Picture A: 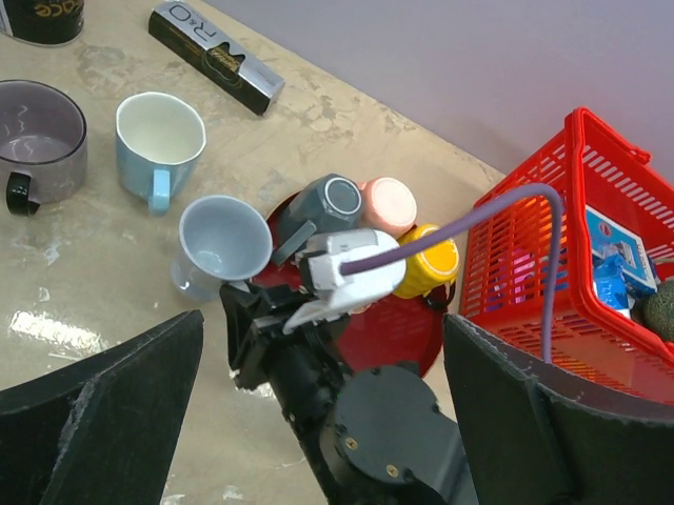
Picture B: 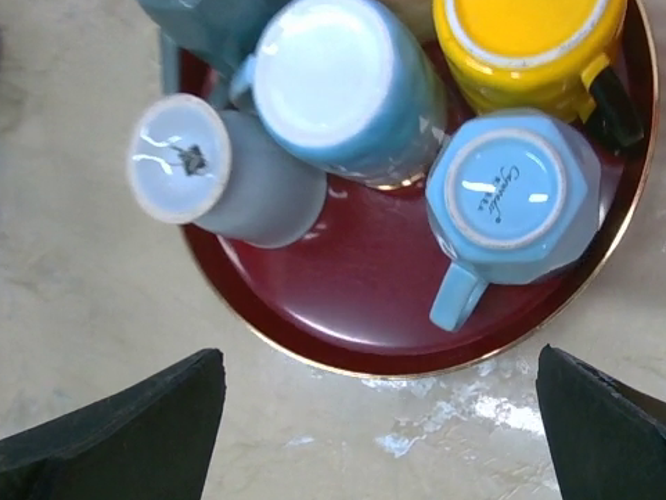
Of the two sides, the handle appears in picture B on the right.
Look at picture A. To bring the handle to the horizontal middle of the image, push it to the right.
